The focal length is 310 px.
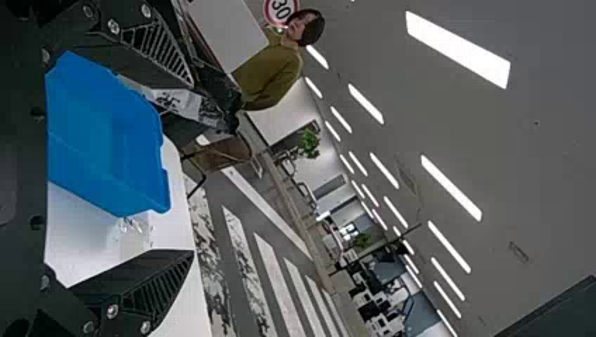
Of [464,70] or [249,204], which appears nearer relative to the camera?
[464,70]

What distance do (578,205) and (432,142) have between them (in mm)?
2042

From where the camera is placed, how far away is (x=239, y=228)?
3520mm

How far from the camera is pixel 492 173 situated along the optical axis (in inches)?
130.24

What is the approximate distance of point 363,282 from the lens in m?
7.701

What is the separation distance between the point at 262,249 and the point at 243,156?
6.494 feet

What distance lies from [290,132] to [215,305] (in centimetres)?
545.5

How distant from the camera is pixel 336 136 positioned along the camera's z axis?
7.580 meters

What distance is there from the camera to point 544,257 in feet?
10.737

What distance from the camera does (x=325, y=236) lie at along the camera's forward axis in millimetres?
7493

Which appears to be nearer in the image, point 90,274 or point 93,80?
point 90,274

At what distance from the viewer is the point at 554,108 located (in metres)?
2.129

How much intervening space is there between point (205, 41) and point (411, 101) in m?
3.464

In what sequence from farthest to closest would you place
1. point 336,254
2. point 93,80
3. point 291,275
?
point 336,254 → point 291,275 → point 93,80

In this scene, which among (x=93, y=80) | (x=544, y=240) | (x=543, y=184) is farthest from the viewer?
(x=544, y=240)

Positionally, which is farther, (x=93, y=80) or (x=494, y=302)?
(x=494, y=302)

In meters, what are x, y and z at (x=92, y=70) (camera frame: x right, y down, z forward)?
(-0.409, -0.187, 0.587)

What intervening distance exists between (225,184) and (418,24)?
2.882 meters

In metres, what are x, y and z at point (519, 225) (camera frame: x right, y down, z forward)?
(2.432, 0.656, 3.397)

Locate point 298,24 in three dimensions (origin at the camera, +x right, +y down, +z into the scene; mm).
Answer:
(-25, -889, 1894)

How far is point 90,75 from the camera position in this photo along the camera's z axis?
590 millimetres

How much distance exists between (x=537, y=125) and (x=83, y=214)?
9.542ft

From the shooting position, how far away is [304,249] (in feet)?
22.171
